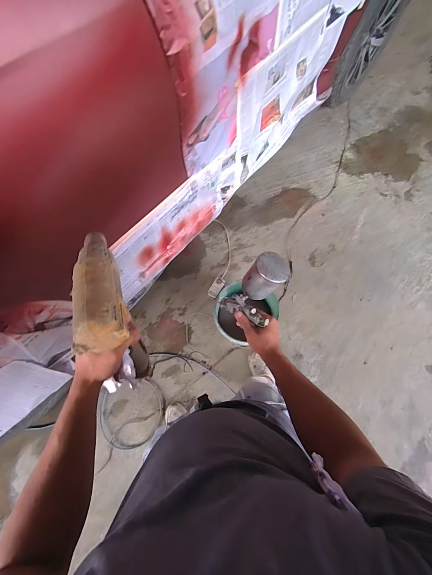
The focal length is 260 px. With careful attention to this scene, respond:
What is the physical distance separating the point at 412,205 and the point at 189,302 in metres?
1.68

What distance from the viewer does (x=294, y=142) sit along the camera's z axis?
2028 mm

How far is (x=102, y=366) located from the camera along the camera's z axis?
1.286 feet

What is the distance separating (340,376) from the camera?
144.4 cm

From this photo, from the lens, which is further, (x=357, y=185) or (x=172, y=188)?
(x=357, y=185)

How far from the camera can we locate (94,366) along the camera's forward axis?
393 mm

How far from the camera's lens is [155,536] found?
234 mm

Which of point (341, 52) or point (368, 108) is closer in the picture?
point (341, 52)

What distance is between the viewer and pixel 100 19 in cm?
53.4

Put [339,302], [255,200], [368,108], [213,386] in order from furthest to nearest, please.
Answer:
[368,108] > [255,200] > [339,302] > [213,386]

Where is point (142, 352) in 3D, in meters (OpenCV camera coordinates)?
(-0.132, 0.118, 0.462)

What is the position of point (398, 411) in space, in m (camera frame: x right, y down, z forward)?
(0.994, 0.678, 1.396)

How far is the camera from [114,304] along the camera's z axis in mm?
365

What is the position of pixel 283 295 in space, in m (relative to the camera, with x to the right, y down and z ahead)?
(0.410, 0.047, 1.553)

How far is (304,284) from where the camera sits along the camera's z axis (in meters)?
1.60

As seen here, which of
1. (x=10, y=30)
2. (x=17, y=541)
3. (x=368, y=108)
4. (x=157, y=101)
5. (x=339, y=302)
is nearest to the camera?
(x=17, y=541)

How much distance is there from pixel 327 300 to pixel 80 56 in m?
1.51

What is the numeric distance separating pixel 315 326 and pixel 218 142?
1117mm

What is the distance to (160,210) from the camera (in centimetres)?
101.3

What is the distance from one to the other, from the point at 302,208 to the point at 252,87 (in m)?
0.95

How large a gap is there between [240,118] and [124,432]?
1616mm

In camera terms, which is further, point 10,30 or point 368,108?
point 368,108

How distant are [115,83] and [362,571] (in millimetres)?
900
